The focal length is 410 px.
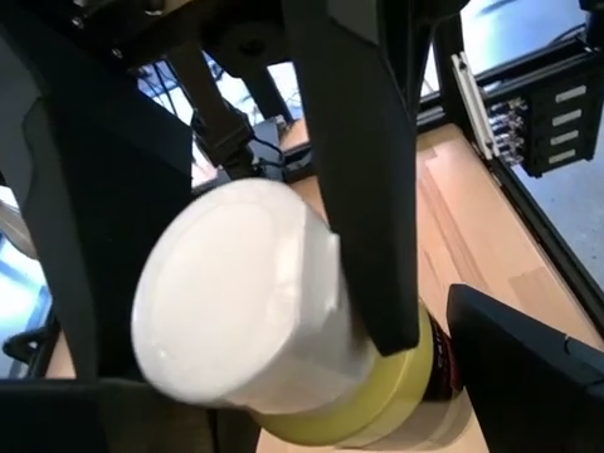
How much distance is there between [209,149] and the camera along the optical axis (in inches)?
24.60

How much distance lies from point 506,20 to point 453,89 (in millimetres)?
2166

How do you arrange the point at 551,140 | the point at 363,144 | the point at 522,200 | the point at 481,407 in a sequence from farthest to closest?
1. the point at 551,140
2. the point at 522,200
3. the point at 481,407
4. the point at 363,144

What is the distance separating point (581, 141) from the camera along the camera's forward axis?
680 mm

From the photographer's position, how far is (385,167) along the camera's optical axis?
0.199 feet

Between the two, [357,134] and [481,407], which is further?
[481,407]

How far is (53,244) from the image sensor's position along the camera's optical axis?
74 millimetres

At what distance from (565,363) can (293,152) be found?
676mm

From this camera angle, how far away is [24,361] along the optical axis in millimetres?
655

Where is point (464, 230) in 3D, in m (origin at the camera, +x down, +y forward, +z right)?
(0.006, 0.512, 0.210)

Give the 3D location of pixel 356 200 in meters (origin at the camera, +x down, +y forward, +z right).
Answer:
(-0.004, 0.061, 0.008)

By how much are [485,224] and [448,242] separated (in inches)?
2.05

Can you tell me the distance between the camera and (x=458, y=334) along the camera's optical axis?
0.10 meters

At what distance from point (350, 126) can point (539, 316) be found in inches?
17.37

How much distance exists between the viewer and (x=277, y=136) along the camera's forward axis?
73.4 cm

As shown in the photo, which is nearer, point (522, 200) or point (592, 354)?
point (592, 354)

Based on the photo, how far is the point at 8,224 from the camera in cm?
59.4
